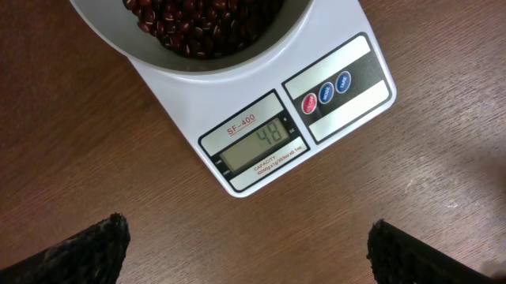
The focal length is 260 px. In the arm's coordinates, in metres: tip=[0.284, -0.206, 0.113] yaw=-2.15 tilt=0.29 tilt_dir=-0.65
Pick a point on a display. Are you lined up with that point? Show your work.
Display: at (269, 136)
Spot straight below the gripper: (249, 163)
Error right in the picture ≈ 0.015 m
Error up in the picture ≈ 0.022 m
Picture right, in the arm's axes = (cos(yaw), sin(yaw)) = (cos(-2.15), sin(-2.15)) = (-0.547, -0.837)
Picture up, in the arm's axes = (-sin(yaw), cos(yaw)) = (0.837, -0.547)
Move = error right × picture right + error up × picture up = 0.015 × (-0.547, -0.837) + 0.022 × (0.837, -0.547) = (0.010, -0.025) m
Target = tip + move = (0.284, -0.206) + (0.010, -0.025) = (0.294, -0.231) m
Length of the move = √(0.010² + (-0.025)²) = 0.027 m
Lined up (within 0.02 m)? 0.027 ≥ 0.02, so no
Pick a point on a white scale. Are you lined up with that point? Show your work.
White scale: at (261, 113)
Spot straight below the gripper: (249, 163)
Error right in the picture ≈ 0.008 m
Error up in the picture ≈ 0.039 m
Picture right, in the arm's axes = (cos(yaw), sin(yaw)) = (cos(-2.15), sin(-2.15)) = (-0.547, -0.837)
Picture up, in the arm's axes = (-sin(yaw), cos(yaw)) = (0.837, -0.547)
Move = error right × picture right + error up × picture up = 0.008 × (-0.547, -0.837) + 0.039 × (0.837, -0.547) = (0.028, -0.028) m
Target = tip + move = (0.284, -0.206) + (0.028, -0.028) = (0.312, -0.234) m
Length of the move = √(0.028² + (-0.028)²) = 0.040 m
Lined up (within 0.02 m)? 0.040 ≥ 0.02, so no
